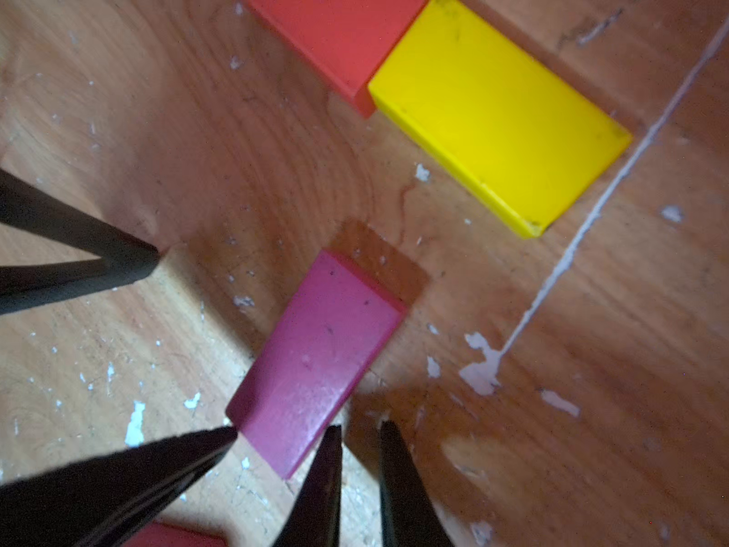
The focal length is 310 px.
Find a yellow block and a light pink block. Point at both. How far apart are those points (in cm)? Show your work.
Yellow block: at (524, 141), depth ≈ 7.5 cm
Light pink block: at (339, 322), depth ≈ 8.6 cm
Gap in the image plane ≈ 6.3 cm
Depth gap = 8.6 - 7.5 = 1.1 cm
Total distance = sqrt(gap in the image plane^2 + depth gap^2) = sqrt(6.3^2 + 1.1^2) = 6.4 cm
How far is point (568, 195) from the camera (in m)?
0.072
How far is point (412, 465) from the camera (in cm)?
7.6
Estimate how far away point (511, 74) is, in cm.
7.6
